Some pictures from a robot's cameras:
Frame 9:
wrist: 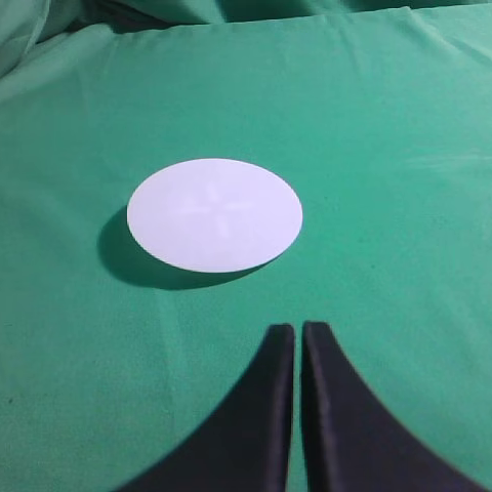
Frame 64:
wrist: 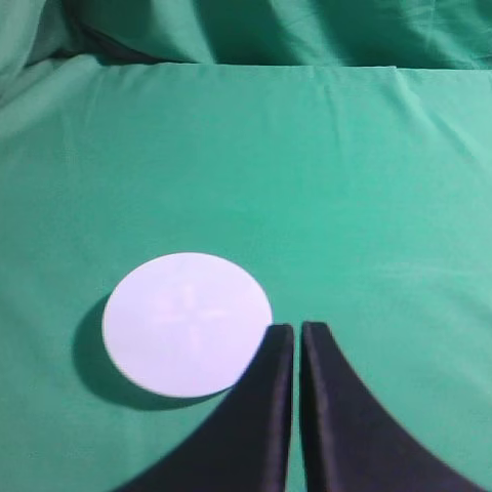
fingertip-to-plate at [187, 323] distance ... 10.0in
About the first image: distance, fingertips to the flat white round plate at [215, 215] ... 9.2in
